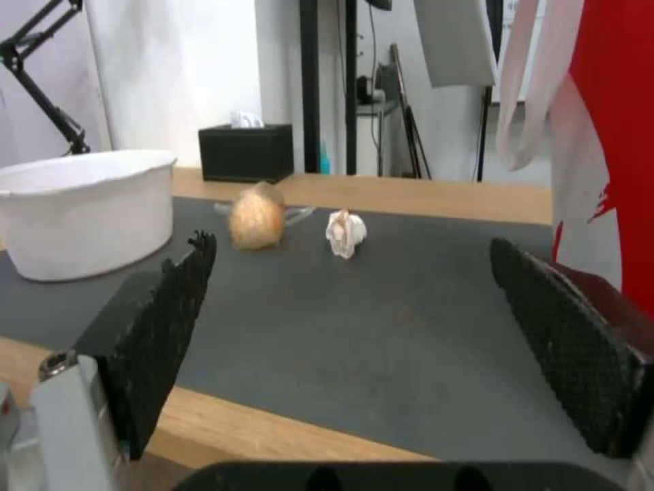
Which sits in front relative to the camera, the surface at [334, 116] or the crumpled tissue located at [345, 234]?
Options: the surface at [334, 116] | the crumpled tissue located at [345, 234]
the crumpled tissue located at [345, 234]
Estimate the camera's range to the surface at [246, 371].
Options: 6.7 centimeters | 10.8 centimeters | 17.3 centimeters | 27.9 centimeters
27.9 centimeters
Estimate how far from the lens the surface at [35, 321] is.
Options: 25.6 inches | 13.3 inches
13.3 inches
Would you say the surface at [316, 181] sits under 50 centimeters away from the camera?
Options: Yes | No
No
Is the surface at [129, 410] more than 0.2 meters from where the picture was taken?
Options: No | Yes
No
